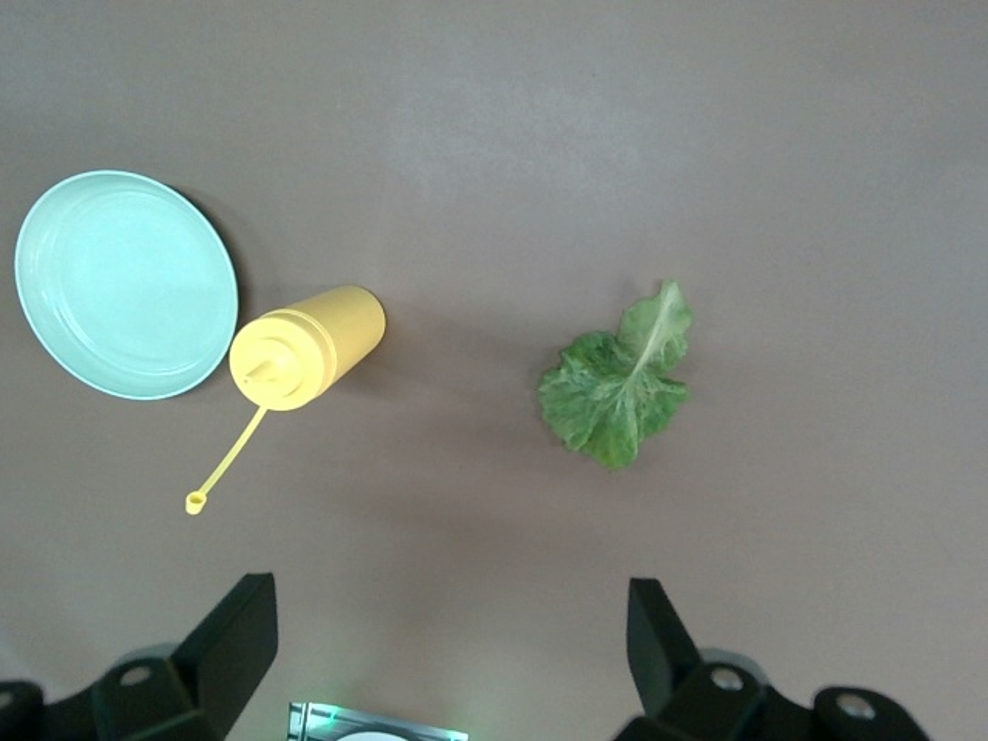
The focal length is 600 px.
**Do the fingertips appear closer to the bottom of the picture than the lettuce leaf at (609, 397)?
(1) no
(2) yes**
2

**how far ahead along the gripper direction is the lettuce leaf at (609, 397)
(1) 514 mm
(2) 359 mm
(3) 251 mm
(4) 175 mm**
2

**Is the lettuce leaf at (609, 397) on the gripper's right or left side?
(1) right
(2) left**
1

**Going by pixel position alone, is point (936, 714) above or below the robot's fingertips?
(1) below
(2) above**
1

